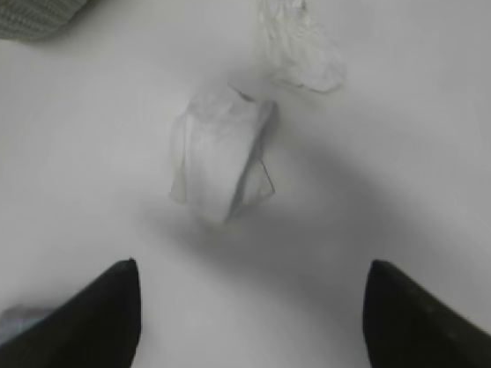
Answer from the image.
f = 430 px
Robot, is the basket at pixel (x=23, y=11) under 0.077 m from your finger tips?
no
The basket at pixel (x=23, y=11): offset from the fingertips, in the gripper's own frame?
0.100 m left / 0.072 m up / 0.107 m forward
